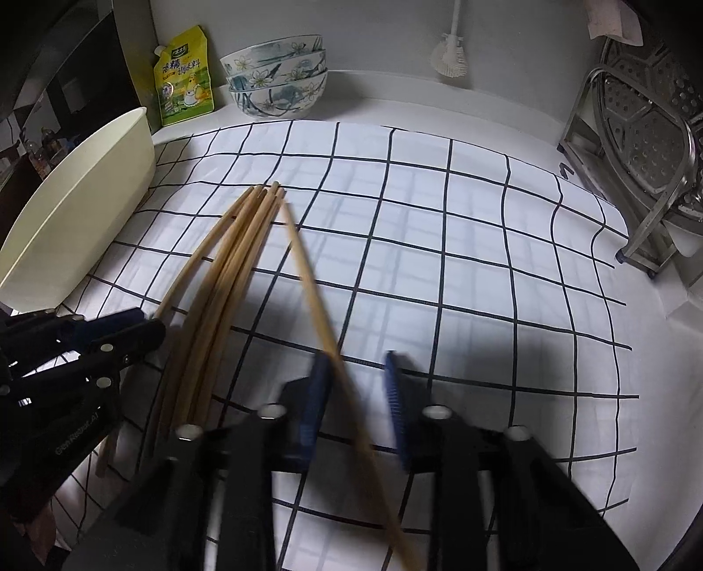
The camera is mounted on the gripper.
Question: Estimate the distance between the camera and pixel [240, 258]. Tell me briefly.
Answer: Approximately 15.5 centimeters.

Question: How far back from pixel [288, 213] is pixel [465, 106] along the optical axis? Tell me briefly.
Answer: 9.5 centimeters, approximately.

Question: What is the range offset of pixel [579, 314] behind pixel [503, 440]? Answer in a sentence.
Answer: The gap is 7.0 centimeters.

